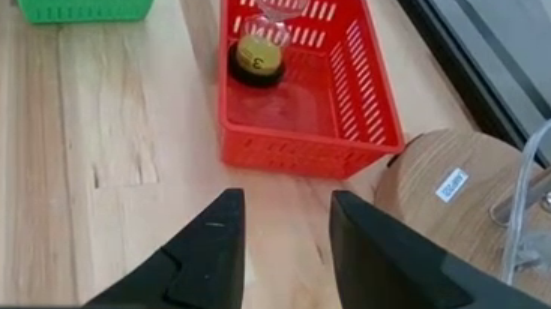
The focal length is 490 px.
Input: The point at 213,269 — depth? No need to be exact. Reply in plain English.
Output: The depth of the point at 213,269 is 7 centimetres.
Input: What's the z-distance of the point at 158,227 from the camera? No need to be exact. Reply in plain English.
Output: The point at 158,227 sits 28 centimetres from the camera.
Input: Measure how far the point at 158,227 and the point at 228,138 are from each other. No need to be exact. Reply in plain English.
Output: The distance of the point at 158,227 from the point at 228,138 is about 7 centimetres.
